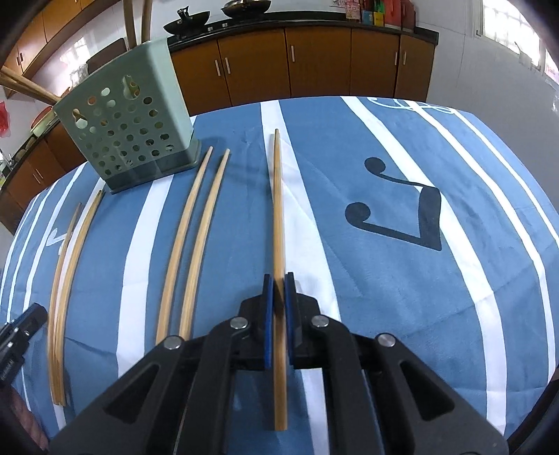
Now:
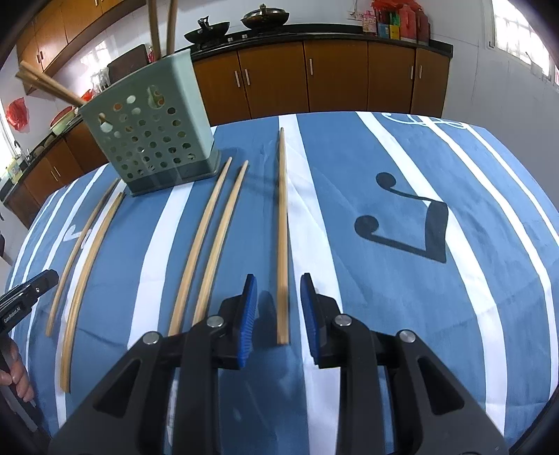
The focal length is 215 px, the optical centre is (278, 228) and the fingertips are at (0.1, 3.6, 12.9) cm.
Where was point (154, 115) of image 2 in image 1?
[129, 106]
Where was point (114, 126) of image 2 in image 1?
[89, 122]
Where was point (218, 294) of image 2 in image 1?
[204, 293]
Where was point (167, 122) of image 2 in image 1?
[143, 113]
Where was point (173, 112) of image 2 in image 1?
[150, 101]
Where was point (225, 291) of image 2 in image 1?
[212, 290]
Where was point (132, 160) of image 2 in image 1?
[109, 155]
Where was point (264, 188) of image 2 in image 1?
[247, 177]
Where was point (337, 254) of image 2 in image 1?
[328, 244]
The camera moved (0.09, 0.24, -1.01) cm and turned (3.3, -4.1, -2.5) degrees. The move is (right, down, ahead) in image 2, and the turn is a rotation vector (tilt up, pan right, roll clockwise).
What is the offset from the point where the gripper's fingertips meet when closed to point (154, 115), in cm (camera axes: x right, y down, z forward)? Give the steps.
Match in image 1: (129, 106)
Lens distortion: too large to triangulate
Estimated depth ~ 15.9 cm
Right of the camera ~ -11.8 cm
Down from the camera ~ -10.7 cm
From the fingertips = (right, down, depth) - fingertips = (-11.8, -10.7, 15.9) - (0.1, 3.6, 12.9) = (-11.9, -14.3, 3.0) cm
Between the fingers? no
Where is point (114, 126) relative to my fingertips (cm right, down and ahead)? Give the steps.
Match in image 1: (89, 122)
Lens distortion: too large to triangulate
Estimated depth ~ 15.4 cm
Right of the camera ~ -17.0 cm
Down from the camera ~ -10.4 cm
From the fingertips = (right, down, depth) - fingertips = (-17.0, -10.4, 15.4) - (0.1, 3.6, 12.9) = (-17.1, -14.0, 2.5) cm
Between the fingers? no
